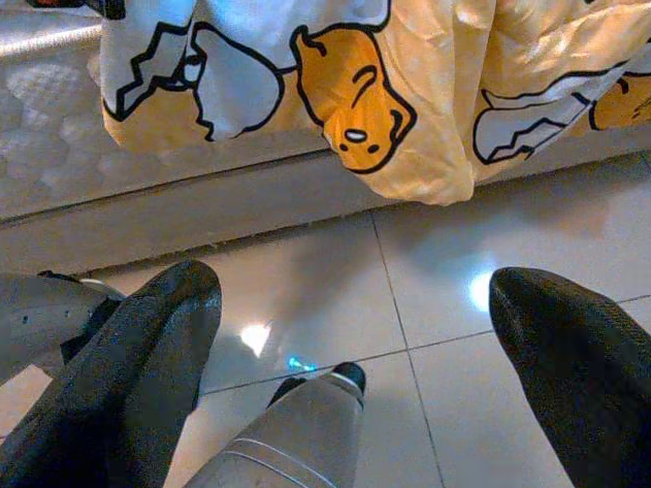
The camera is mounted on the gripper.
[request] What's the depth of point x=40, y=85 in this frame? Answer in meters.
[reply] 0.354 m
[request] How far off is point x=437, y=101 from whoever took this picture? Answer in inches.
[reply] 12.8 in
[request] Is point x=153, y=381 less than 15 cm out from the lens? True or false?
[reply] True
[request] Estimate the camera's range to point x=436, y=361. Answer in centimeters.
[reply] 67.2 cm
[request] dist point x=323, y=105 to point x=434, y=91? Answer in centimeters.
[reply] 11.1 cm
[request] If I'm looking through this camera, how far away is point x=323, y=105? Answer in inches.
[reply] 15.3 in
